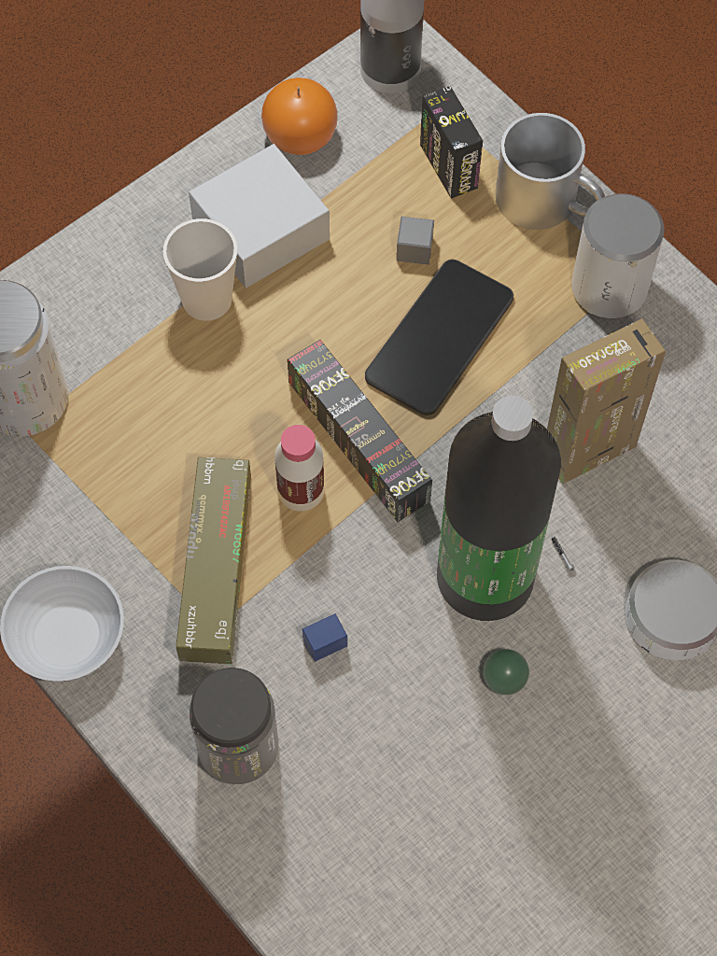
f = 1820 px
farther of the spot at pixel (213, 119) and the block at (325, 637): spot at pixel (213, 119)
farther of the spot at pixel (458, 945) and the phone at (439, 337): phone at (439, 337)
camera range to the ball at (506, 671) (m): 1.56
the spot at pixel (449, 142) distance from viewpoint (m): 1.75
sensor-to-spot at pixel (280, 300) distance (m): 1.76
